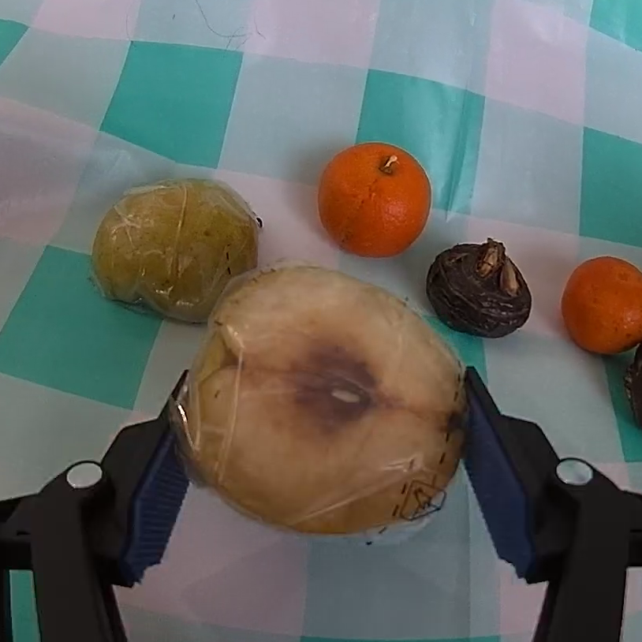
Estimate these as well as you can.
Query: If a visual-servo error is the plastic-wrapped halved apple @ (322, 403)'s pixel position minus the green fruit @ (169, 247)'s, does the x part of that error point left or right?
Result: Right.
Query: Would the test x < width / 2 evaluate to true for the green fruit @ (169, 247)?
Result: Yes.
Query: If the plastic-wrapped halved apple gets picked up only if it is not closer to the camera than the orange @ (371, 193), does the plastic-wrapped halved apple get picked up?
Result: No.
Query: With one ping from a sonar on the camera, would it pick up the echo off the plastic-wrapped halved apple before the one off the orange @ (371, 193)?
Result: Yes.
